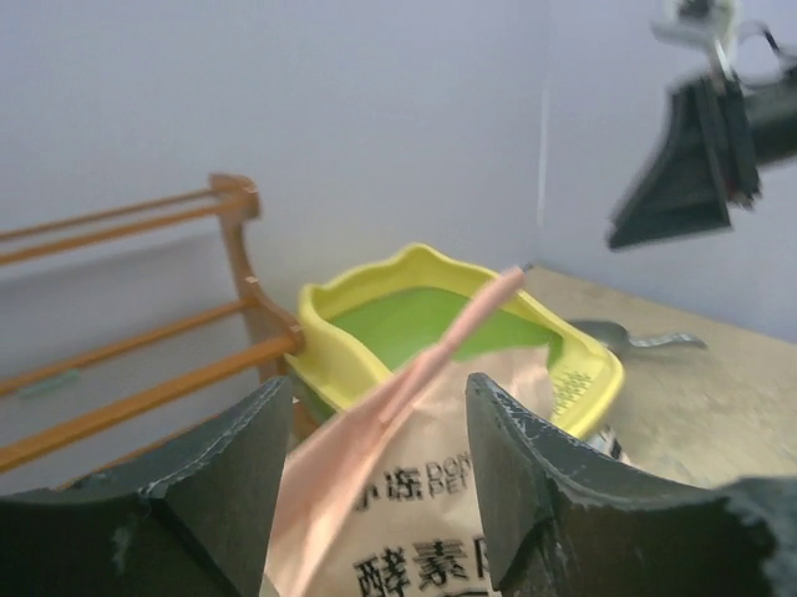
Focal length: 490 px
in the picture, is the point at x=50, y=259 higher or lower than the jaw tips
Higher
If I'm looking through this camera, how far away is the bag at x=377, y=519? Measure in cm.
20.1 cm
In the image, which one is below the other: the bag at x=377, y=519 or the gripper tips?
The bag at x=377, y=519
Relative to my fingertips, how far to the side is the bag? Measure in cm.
Left: 0.3 cm
